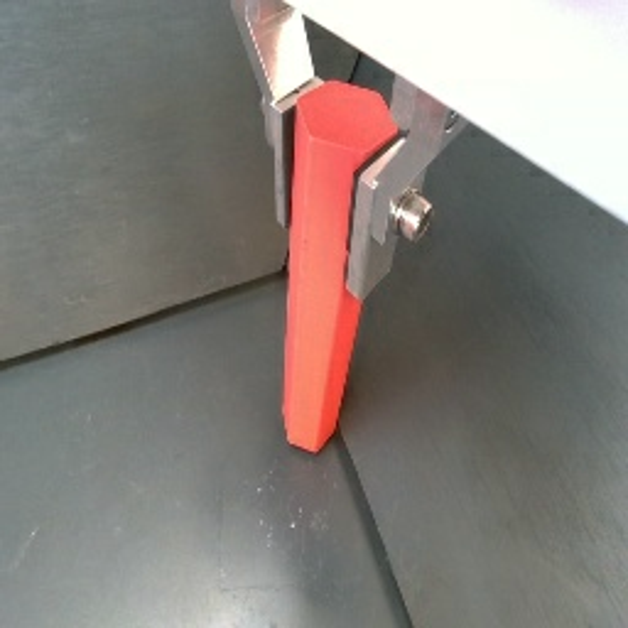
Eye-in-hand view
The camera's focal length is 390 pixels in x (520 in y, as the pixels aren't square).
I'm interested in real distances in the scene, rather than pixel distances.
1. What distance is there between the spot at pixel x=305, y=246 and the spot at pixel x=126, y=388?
~16.1 cm.
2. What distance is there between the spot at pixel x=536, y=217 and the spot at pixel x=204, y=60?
~21.2 cm.
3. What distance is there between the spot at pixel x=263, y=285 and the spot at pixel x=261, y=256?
~1.8 cm.
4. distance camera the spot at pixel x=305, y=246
~14.7 cm.
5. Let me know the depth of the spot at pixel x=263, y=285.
~29.0 cm.
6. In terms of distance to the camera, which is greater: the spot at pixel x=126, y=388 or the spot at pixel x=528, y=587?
The spot at pixel x=126, y=388.
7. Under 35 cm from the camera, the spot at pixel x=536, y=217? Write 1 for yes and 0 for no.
1
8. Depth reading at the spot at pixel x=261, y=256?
~28.1 cm.
